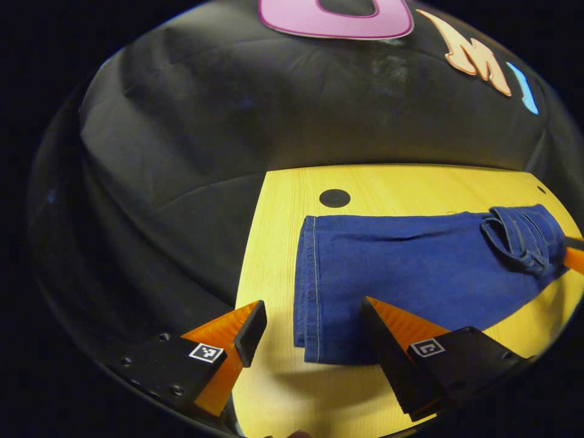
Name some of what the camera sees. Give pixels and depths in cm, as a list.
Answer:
- jeans (408, 267): 19.5 cm
- wooden table (280, 243): 27.3 cm

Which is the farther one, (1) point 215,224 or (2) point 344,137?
(1) point 215,224

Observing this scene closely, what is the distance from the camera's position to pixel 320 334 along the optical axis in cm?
15.5

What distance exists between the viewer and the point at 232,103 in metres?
0.286

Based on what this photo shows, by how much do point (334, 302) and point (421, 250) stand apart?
0.447 ft

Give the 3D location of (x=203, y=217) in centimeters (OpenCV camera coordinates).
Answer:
(-22.6, -0.5, 46.0)

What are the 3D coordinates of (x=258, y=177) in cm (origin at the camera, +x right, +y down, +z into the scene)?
(-7.5, -10.3, 42.0)

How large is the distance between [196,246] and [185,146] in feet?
1.035

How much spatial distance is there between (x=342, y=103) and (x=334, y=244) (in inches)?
11.23

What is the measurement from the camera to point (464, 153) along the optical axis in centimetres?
33.5

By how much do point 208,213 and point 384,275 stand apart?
419 mm

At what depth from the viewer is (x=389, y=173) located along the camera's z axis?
37.9cm

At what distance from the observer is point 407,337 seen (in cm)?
6.9

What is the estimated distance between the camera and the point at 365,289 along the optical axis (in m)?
0.187

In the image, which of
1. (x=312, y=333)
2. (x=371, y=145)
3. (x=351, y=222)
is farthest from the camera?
(x=371, y=145)

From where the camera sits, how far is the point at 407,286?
0.176 meters

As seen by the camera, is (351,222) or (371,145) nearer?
(351,222)

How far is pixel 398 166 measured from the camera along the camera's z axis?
393mm
